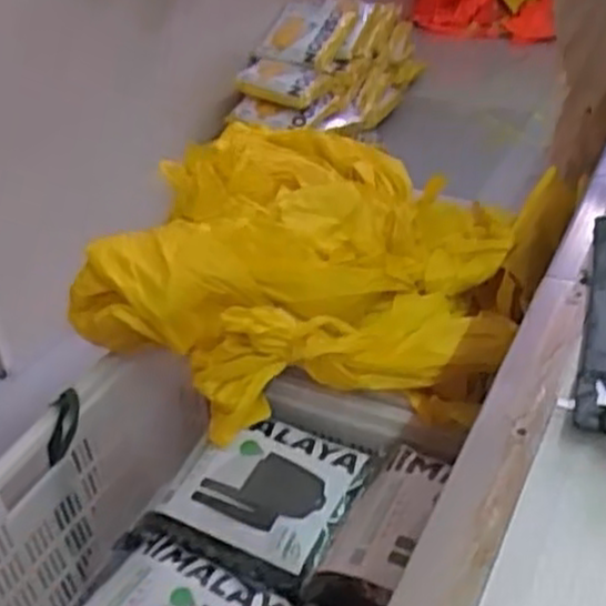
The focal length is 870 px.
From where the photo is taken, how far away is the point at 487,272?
4.660ft

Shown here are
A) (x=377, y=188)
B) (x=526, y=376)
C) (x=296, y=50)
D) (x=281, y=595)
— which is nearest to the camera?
(x=526, y=376)

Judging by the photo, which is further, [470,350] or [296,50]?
[296,50]

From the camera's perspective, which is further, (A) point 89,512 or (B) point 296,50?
(B) point 296,50

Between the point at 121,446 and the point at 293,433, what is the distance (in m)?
0.362

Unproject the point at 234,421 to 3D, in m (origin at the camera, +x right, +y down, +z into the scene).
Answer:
(-0.100, 0.173, 1.287)

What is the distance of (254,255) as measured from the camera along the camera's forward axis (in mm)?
1332

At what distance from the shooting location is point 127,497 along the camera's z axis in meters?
1.445

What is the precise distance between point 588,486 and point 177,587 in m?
0.691

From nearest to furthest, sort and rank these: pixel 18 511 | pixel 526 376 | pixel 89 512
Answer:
1. pixel 526 376
2. pixel 18 511
3. pixel 89 512

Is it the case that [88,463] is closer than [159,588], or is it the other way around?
[159,588]

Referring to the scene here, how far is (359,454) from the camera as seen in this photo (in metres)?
1.234

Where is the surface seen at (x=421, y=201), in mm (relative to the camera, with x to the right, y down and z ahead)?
(216, -185, 1581)

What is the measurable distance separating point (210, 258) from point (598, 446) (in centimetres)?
81.7

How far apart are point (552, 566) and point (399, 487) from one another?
60.4 centimetres

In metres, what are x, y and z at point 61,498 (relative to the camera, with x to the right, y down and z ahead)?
(-0.359, 0.291, 1.313)

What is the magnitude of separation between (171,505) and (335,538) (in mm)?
241

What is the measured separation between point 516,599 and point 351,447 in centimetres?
73.5

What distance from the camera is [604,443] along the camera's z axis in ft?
1.995

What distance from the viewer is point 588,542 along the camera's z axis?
0.554 meters

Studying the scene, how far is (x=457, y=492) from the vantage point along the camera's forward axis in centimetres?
60.5

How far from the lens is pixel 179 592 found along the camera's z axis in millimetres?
1121

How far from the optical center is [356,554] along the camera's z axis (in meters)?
1.073
